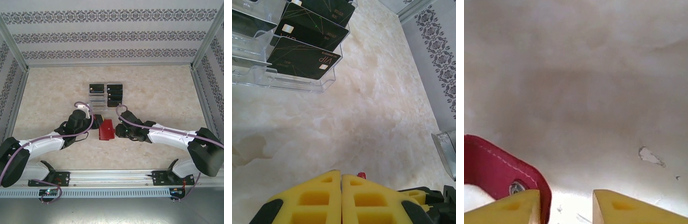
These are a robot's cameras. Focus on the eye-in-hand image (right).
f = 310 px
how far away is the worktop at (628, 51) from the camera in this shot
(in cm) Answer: 13.4cm
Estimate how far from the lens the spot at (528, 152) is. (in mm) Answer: 156mm
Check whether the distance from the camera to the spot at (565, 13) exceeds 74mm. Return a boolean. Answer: true
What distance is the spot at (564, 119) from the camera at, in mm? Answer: 148mm
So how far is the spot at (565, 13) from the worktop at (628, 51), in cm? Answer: 3.5cm
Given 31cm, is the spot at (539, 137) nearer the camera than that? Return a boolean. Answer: true
